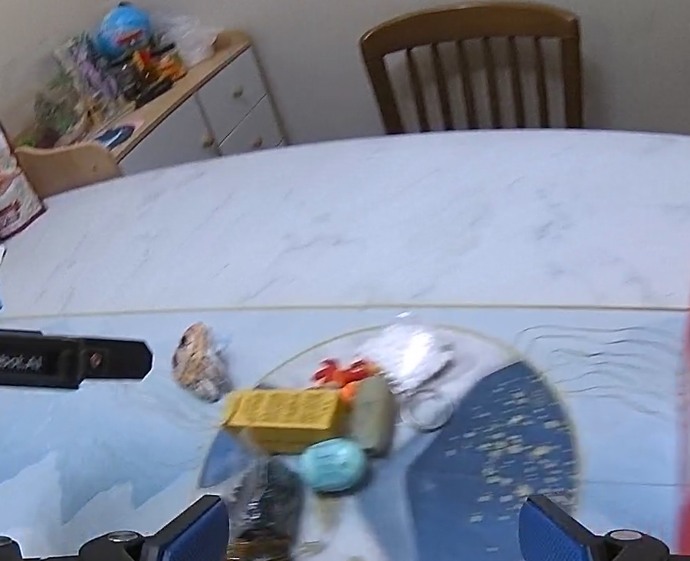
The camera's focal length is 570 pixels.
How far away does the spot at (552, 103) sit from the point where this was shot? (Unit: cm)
Roughly 114.4 centimeters.
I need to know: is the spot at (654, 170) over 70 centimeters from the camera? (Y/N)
N.
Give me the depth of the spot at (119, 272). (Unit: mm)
Roughly 628 millimeters.
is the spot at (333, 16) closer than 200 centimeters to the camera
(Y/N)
Y.
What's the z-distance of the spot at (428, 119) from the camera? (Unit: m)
Close to 1.252 meters.
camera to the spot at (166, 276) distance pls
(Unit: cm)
It's roughly 58.5 centimeters from the lens.
